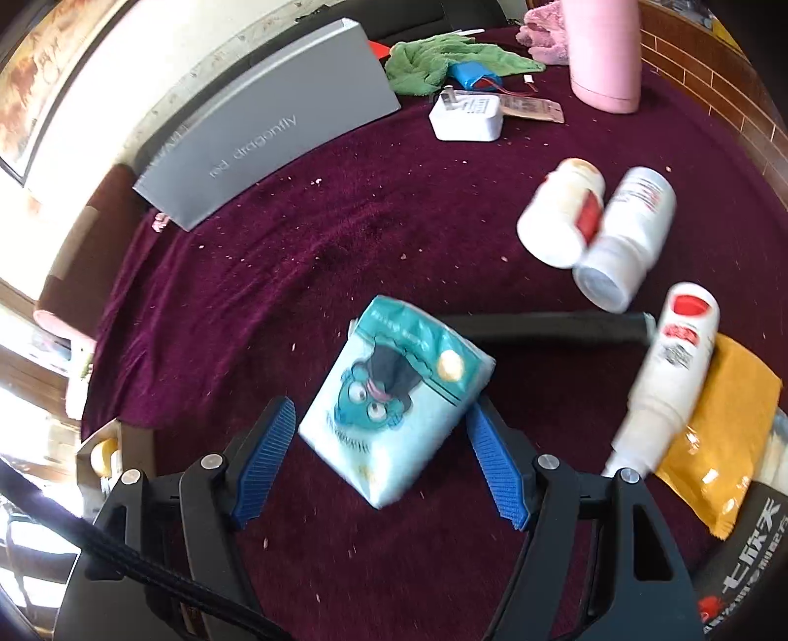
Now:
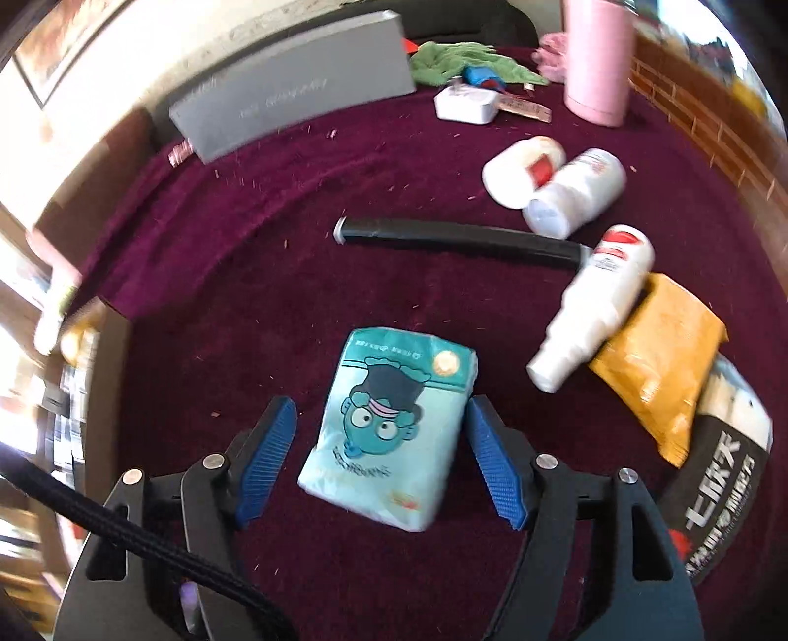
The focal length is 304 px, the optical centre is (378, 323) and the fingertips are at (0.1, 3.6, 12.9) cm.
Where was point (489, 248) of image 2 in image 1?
[548, 342]
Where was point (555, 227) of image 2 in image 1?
[615, 297]
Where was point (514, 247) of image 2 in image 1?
[576, 338]
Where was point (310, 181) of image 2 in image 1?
[304, 252]
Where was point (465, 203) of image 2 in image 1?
[499, 267]
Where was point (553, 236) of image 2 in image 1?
[613, 308]
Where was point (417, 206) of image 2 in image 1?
[441, 279]
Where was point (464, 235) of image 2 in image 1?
[515, 329]
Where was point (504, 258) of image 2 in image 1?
[565, 350]
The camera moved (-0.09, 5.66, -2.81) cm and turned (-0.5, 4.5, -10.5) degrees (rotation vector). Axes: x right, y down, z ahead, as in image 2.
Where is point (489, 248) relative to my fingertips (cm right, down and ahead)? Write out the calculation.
Same point in image 1: (548, 342)
Lens distortion: too large to triangulate
Estimated depth ≈ 14.5 cm
Right of the camera ≈ 5.7 cm
Down from the camera ≈ -3.8 cm
From the fingertips = (right, down, depth) - fingertips = (5.7, -3.8, 14.5) - (0.1, 3.6, 12.9) = (5.6, -7.4, 1.6) cm
Would closing now pinch that exact spot? no
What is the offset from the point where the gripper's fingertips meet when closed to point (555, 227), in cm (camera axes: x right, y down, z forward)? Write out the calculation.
Same point in image 1: (615, 297)
Lens distortion: too large to triangulate
Estimated depth ≈ 13.6 cm
Right of the camera ≈ 9.4 cm
Down from the camera ≈ -5.1 cm
From the fingertips = (right, down, depth) - fingertips = (9.4, -5.1, 13.6) - (0.1, 3.6, 12.9) = (9.3, -8.7, 0.7) cm
Would closing now pinch that exact spot? no
